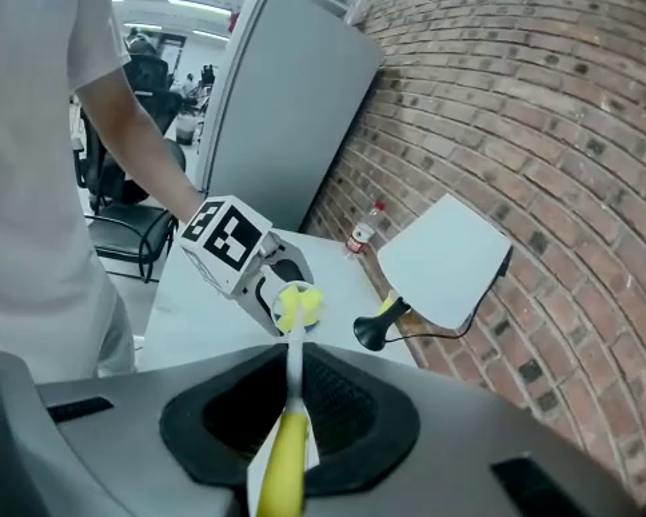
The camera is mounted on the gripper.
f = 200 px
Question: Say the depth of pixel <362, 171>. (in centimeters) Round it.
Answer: 78 cm.

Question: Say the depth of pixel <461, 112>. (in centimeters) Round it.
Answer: 44 cm.

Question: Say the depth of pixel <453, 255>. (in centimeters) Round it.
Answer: 29 cm.

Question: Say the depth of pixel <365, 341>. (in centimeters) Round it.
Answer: 47 cm.

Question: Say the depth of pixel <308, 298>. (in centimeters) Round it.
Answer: 20 cm.

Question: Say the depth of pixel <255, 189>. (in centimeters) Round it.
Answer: 81 cm.

